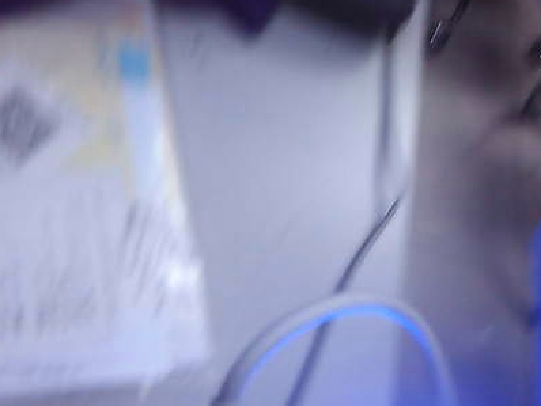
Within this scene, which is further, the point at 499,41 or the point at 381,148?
the point at 499,41

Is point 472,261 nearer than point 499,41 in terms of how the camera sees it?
Yes

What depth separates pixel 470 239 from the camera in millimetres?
1283

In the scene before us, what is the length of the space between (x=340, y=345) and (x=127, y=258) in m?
0.122

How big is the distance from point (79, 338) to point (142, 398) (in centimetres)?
4.0

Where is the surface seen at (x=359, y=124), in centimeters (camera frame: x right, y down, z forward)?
(5.8, -5.1, 39.8)

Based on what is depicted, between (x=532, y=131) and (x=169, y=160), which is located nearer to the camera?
(x=169, y=160)

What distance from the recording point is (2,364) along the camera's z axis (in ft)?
0.851

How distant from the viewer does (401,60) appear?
0.437 meters

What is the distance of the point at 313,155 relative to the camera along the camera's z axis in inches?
14.71

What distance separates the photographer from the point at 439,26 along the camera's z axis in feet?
4.853

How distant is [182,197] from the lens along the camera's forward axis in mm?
323

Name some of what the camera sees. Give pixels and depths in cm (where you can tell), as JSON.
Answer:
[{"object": "printed sheet", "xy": [8, 246], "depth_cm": 27.5}, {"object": "thin white charging cable", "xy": [348, 304]}]

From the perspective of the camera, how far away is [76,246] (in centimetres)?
28.7

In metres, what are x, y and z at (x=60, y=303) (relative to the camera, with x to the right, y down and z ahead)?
(-0.092, 0.044, 0.275)

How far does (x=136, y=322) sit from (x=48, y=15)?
0.559 feet

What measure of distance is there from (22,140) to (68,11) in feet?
0.280

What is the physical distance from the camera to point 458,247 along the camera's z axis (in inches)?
49.56
